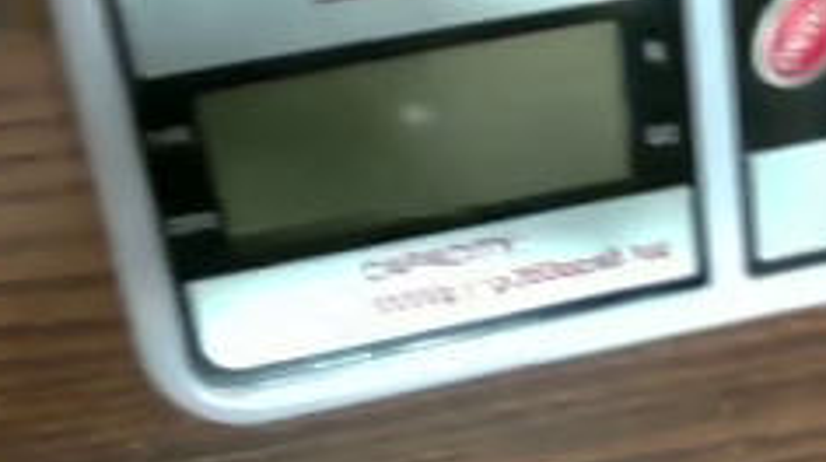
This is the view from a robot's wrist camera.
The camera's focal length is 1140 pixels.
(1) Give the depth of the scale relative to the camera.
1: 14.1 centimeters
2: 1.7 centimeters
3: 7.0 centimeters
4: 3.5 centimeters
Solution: 1
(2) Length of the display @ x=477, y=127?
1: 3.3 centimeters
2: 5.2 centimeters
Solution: 2
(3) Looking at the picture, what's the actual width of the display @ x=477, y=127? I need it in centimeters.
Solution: 2.0 centimeters
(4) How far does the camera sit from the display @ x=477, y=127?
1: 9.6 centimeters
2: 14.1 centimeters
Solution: 2
